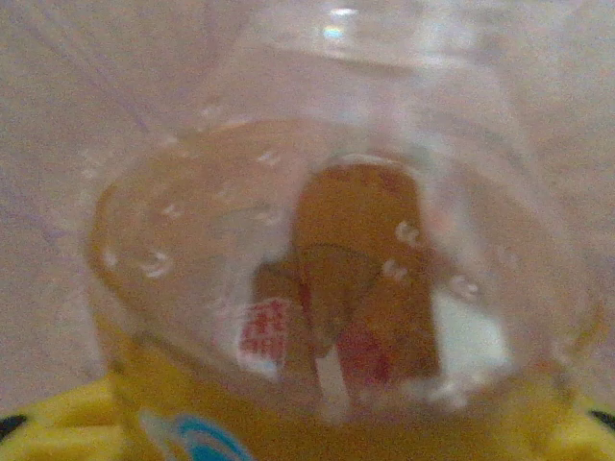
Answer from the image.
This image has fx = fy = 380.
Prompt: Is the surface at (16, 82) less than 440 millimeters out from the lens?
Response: yes

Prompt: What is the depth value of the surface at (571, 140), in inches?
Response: 11.2 inches

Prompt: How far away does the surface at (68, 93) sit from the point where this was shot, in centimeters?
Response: 22.5 centimeters

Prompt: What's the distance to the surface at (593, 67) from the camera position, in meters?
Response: 0.290 meters

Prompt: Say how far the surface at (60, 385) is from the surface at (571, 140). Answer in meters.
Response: 0.389 meters

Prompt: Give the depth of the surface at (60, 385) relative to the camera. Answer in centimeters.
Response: 21.9 centimeters

